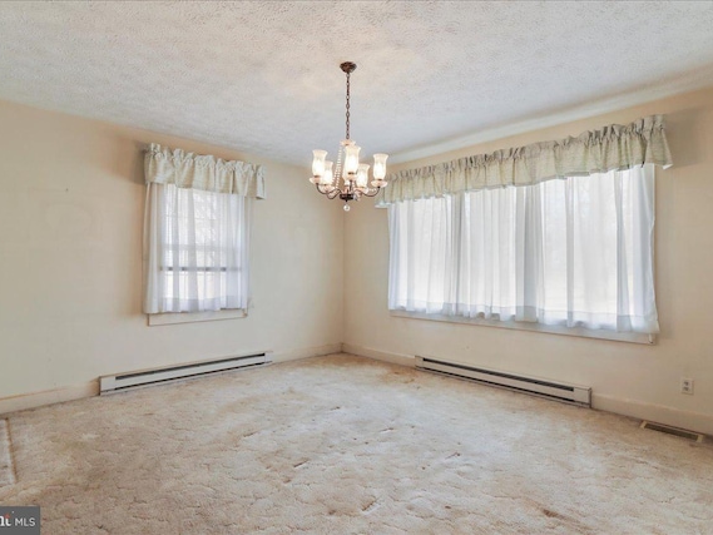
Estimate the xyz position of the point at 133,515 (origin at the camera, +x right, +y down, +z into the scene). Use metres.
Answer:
(-1.08, 1.20, 1.91)

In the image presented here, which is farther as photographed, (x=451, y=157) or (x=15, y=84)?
(x=451, y=157)

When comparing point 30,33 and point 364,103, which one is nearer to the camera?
point 30,33

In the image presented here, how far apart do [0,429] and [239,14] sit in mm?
3348

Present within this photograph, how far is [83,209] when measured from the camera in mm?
3677

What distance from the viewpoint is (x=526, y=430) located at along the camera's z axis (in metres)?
2.98

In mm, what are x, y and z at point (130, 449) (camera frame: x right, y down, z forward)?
(-1483, 1194, 2602)

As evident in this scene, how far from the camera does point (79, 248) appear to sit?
12.0ft

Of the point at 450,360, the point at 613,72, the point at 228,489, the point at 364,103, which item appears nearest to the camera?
the point at 228,489

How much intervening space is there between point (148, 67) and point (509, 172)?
10.4ft

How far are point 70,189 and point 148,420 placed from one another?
2200 millimetres

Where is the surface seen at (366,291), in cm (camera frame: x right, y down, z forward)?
(14, 33, 544)

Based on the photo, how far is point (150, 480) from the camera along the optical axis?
7.29 feet

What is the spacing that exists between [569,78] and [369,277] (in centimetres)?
326

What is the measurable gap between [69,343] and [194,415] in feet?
4.72

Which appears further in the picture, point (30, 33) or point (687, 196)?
point (687, 196)

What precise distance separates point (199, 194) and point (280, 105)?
1527mm

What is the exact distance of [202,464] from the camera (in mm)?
2414

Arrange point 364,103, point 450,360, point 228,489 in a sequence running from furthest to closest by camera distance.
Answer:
point 450,360, point 364,103, point 228,489

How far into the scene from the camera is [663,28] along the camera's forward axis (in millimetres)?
2256

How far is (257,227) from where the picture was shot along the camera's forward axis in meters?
4.90

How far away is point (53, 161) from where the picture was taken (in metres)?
3.51

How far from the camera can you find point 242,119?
145 inches
